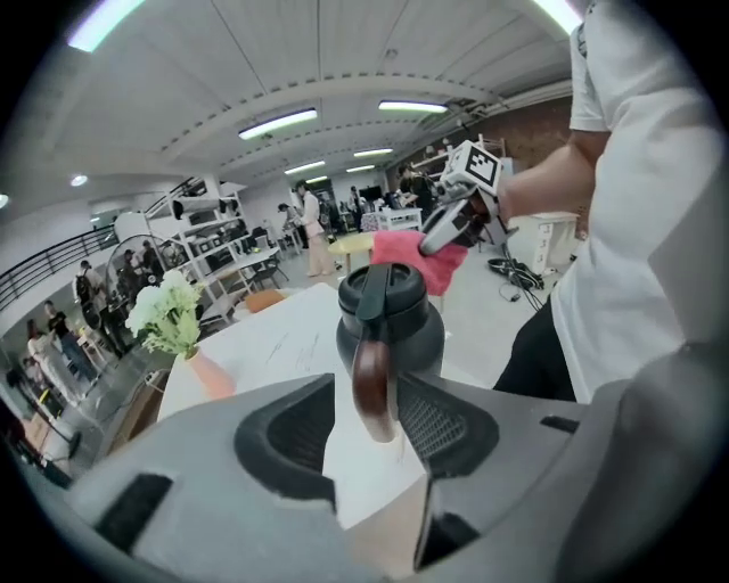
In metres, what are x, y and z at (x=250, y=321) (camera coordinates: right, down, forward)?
(-0.431, 0.124, 0.575)

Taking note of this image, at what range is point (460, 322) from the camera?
139.9 cm

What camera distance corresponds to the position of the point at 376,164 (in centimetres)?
525.8

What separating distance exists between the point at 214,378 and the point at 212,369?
0.82 inches

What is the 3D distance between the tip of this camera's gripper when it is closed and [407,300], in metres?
0.064

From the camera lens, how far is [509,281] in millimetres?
1721

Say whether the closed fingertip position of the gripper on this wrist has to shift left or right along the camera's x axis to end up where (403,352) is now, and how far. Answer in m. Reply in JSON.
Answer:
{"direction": "right", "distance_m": 0.029}

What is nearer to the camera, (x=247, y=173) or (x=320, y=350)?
(x=320, y=350)

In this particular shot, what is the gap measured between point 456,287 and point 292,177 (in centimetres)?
602.4

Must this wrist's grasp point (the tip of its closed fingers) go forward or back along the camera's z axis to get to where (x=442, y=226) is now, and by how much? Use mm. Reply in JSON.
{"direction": "forward", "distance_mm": 119}

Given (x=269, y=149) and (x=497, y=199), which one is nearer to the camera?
(x=497, y=199)

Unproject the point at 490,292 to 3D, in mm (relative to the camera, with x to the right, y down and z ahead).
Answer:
(1400, 33, 1654)

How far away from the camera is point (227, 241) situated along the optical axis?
270.7cm

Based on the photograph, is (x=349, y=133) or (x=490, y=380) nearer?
(x=490, y=380)

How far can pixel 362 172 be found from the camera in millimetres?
5303

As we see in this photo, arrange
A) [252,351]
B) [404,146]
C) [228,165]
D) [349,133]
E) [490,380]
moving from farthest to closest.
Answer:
[404,146], [349,133], [228,165], [490,380], [252,351]

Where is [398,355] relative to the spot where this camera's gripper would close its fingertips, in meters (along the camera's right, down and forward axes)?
(0.024, 0.009, 0.042)

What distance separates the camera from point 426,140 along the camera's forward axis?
4.350 meters

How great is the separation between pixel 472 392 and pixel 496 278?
239.8 centimetres

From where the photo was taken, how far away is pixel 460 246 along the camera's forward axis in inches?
9.84

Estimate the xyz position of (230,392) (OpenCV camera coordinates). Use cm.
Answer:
(-30.5, 23.7, 29.8)

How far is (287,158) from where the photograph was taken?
3.963 m

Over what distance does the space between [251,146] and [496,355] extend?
16.897 feet

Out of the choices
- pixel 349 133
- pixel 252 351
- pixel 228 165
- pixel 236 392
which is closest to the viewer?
pixel 236 392

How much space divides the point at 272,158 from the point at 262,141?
1.091m

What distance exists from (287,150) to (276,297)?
4.173 meters

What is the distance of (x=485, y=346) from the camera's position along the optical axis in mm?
1129
